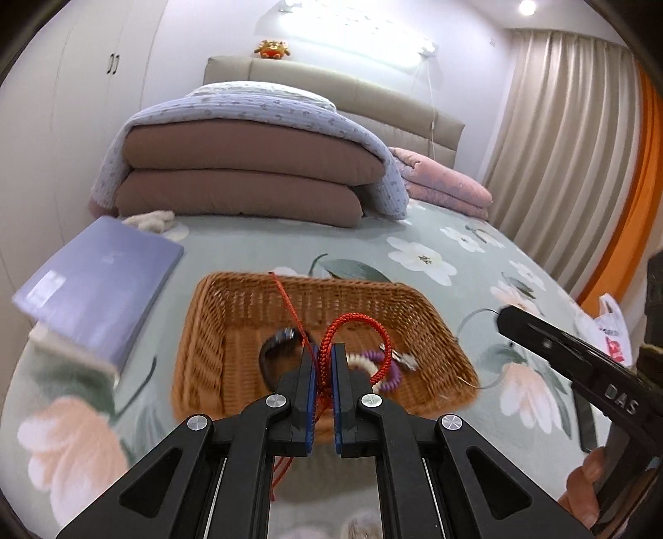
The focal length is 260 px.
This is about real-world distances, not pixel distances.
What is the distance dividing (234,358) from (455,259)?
626 millimetres

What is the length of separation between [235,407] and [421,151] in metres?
1.877

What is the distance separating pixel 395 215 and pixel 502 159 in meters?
1.783

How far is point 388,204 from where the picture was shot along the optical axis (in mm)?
693

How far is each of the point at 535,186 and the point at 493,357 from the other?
1.815 m

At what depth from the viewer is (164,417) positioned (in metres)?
0.179

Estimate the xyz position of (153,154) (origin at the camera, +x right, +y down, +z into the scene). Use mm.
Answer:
(-359, -268, 391)

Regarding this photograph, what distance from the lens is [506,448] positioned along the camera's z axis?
0.211 metres

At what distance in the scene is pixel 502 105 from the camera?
1.483 meters

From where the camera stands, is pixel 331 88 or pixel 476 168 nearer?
pixel 331 88

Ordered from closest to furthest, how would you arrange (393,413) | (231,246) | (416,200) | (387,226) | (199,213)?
(393,413) → (231,246) → (199,213) → (387,226) → (416,200)

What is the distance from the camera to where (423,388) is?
0.266 metres

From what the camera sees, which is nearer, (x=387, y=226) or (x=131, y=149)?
(x=131, y=149)

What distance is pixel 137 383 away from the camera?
0.193 meters

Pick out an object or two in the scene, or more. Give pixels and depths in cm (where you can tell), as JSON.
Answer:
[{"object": "purple coil tie", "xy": [392, 379]}, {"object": "red braided cord bracelet", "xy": [356, 326]}, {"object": "wicker basket", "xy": [311, 286], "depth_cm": 29.8}, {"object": "plastic bag", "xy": [613, 328]}, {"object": "black band", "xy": [282, 340]}, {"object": "purple book", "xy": [104, 286]}]

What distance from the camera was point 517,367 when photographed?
0.339 meters

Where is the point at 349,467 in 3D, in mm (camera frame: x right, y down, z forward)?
(21, 166, 188)

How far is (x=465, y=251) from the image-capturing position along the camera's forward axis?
0.730m
